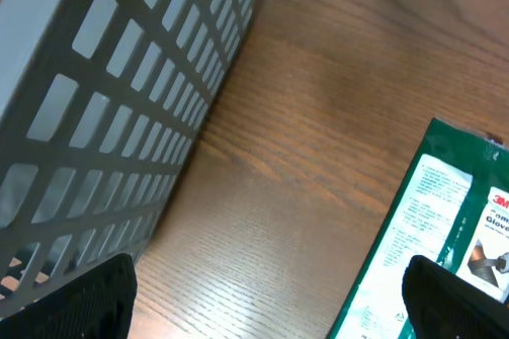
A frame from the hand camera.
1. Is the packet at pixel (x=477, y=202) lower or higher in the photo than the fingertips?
The packet at pixel (x=477, y=202) is higher in the photo.
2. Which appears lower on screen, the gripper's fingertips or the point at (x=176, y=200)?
The gripper's fingertips are lower in the image.
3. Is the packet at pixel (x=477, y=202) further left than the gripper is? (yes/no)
No.
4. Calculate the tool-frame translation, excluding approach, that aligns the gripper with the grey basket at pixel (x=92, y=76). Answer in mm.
Shift 70 mm left and 43 mm up.
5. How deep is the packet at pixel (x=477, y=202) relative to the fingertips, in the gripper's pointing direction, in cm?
Around 19.0 cm forward.
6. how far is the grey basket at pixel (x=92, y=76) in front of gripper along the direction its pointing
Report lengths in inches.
The grey basket at pixel (x=92, y=76): 2.5 in.
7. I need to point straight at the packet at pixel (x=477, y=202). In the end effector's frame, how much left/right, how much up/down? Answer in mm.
Shift 201 mm right and 104 mm down.
